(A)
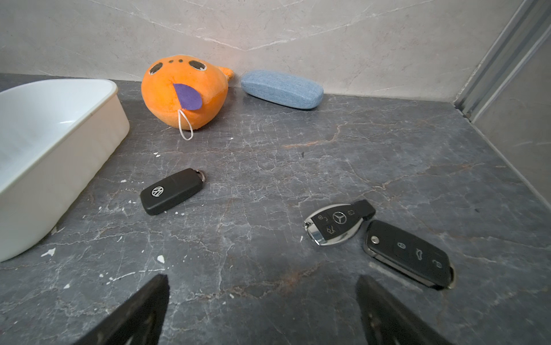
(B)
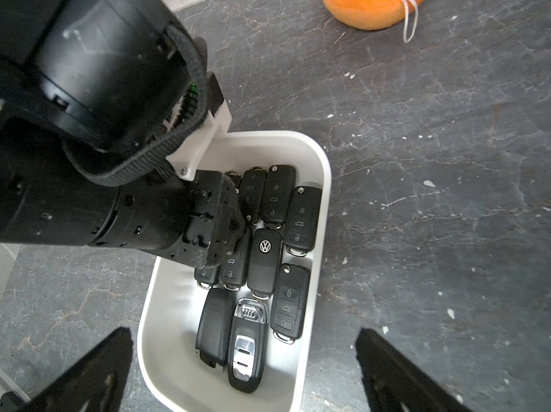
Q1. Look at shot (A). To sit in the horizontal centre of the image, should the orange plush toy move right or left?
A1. right

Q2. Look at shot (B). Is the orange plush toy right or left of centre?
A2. right

